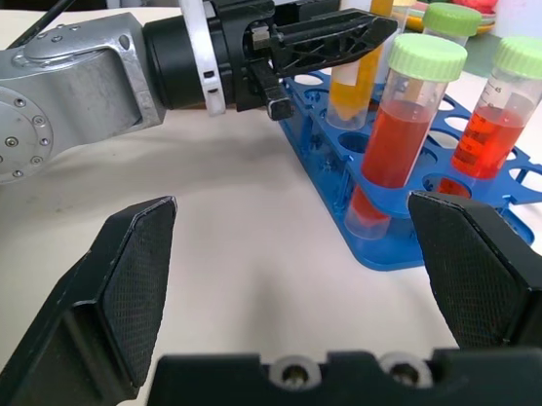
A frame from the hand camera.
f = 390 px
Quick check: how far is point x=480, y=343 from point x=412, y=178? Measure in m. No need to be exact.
That's roughly 0.16 metres.
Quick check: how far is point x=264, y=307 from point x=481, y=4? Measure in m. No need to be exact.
That's roughly 0.65 metres.
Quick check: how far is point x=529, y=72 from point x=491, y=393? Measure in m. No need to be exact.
That's roughly 0.19 metres.
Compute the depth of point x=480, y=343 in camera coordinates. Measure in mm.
Roughly 73 millimetres.
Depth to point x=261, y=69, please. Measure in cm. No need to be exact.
Estimated at 20 centimetres.
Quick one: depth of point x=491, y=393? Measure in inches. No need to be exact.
2 inches.
